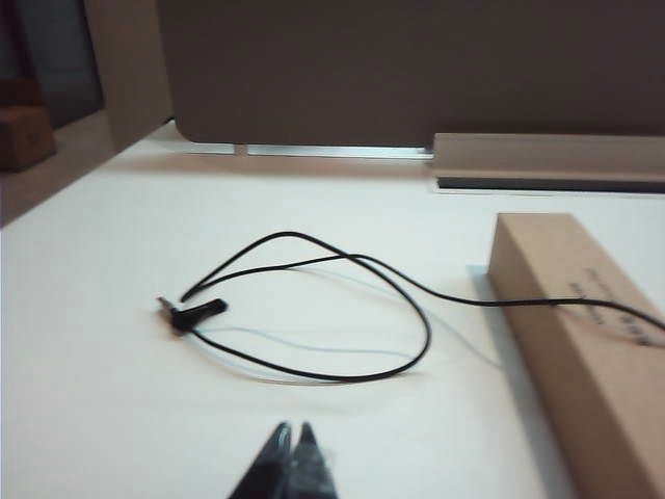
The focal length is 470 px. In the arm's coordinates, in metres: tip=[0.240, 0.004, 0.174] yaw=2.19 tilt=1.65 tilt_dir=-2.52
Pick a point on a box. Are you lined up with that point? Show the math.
Box: pixel (592, 333)
Where the gripper would land if lowered straight down: below the picture
Offset right in the picture ≈ 0.155 m
Offset up in the picture ≈ 0.164 m
Picture right, in the arm's axes = (cos(yaw), sin(yaw)) = (cos(2.19), sin(2.19)) = (-0.580, 0.814)
Picture up, in the arm's axes = (-sin(yaw), cos(yaw)) = (-0.814, -0.580)
Move = offset right · picture right + offset up · picture up = 0.155 · (-0.580, 0.814) + 0.164 · (-0.814, -0.580) = (-0.223, 0.031) m
New position = tip + move = (0.240, 0.004) + (-0.223, 0.031) = (0.017, 0.035) m
Length of the move = √((-0.223)² + 0.031²) = 0.225 m
Lined up (within 0.02 m)? 0.225 ≥ 0.02, so no
